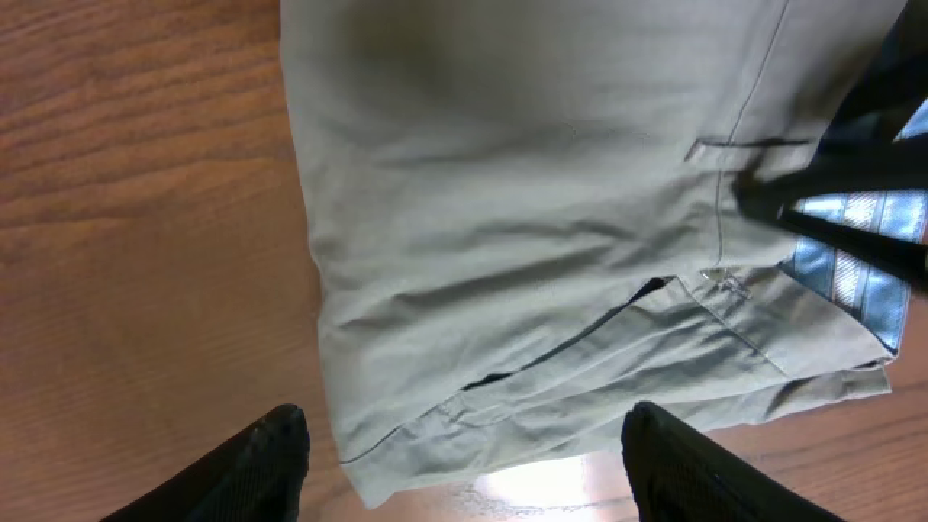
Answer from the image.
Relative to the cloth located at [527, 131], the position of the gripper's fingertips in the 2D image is lower.
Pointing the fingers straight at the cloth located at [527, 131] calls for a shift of 1.0 in right and 1.4 in up.
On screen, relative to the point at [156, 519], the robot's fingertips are higher.
